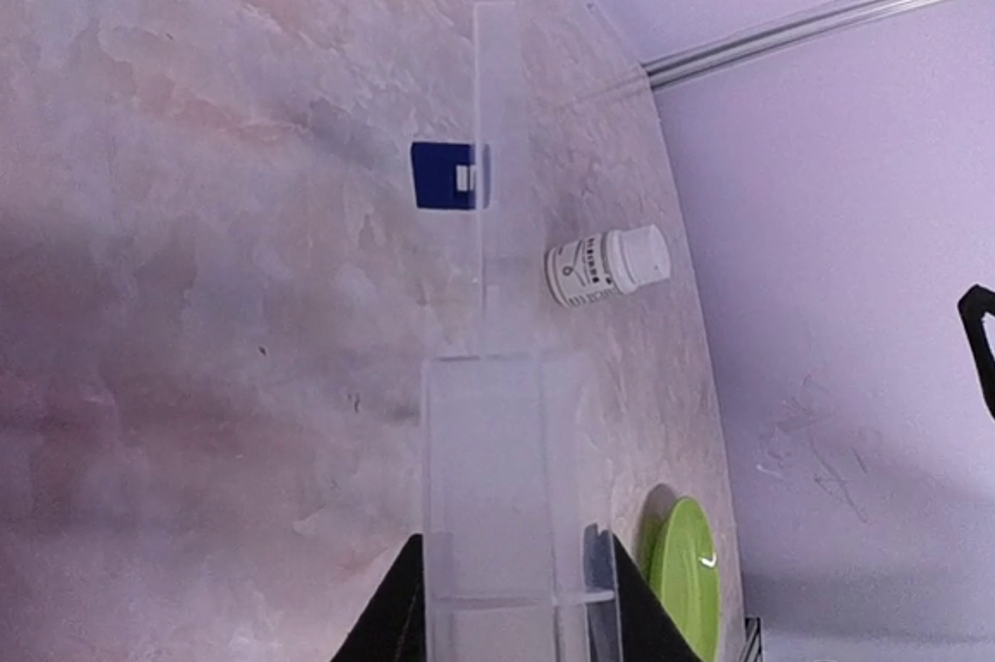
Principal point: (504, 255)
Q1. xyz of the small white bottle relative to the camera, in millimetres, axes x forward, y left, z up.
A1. (300, -51, -4)

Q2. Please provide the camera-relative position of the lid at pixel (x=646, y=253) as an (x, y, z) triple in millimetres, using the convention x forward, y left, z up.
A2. (294, -70, 1)

